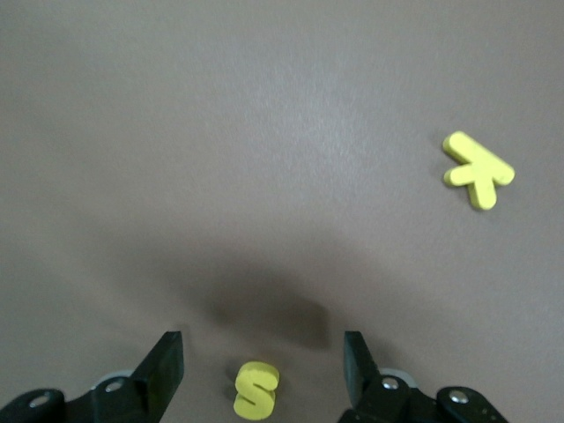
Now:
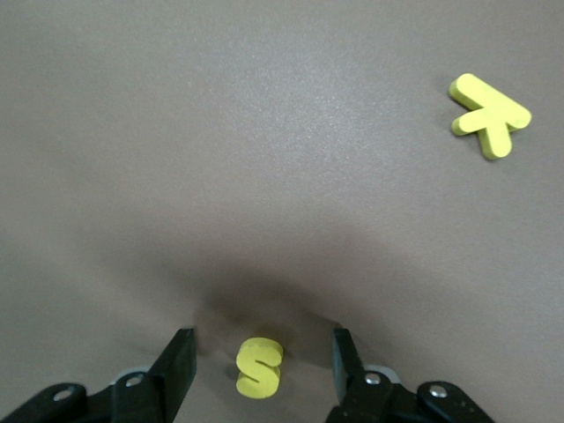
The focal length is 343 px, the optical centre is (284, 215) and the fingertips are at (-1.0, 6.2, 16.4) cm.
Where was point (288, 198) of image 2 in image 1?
[288, 217]
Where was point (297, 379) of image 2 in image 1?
[290, 403]
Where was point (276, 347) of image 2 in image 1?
[273, 372]
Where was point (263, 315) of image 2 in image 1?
[263, 336]
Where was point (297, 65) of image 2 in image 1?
[307, 114]
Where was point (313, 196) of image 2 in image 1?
[313, 221]
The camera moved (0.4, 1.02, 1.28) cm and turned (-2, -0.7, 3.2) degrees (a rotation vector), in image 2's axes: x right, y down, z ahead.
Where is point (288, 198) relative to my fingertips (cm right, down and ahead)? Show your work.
Match in image 1: (288, 217)
Lens distortion: small
With the camera's turn undone = (288, 217) rotated by (2, 0.7, -3.2) degrees = (292, 205)
Shift in y = 205 - 198 = 7 px, too small to triangulate
Depth ≈ 14.8 cm
Right of the camera = (x - centre x) × depth / focal length = (288 - 284) × 14.8 / 343 = 0.2 cm
Down from the camera = (y - centre y) × depth / focal length = (198 - 215) × 14.8 / 343 = -0.7 cm
From the fingertips = (right, down, depth) - fingertips = (0.2, -0.7, 14.8) - (-1.0, 6.2, 16.4) = (1.2, -6.9, -1.6) cm
Between the fingers? no
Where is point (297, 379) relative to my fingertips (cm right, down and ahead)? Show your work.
Match in image 1: (290, 403)
Lens distortion: small
With the camera's turn undone = (290, 403) rotated by (2, 0.7, -3.2) degrees = (304, 387)
Shift in y = 387 - 379 = 8 px, too small to triangulate
Depth ≈ 15.4 cm
Right of the camera = (x - centre x) × depth / focal length = (297 - 284) × 15.4 / 343 = 0.6 cm
Down from the camera = (y - centre y) × depth / focal length = (379 - 215) × 15.4 / 343 = 7.4 cm
From the fingertips = (right, down, depth) - fingertips = (0.6, 7.4, 15.4) - (-1.0, 6.2, 16.4) = (1.6, 1.2, -1.0) cm
Between the fingers? maybe
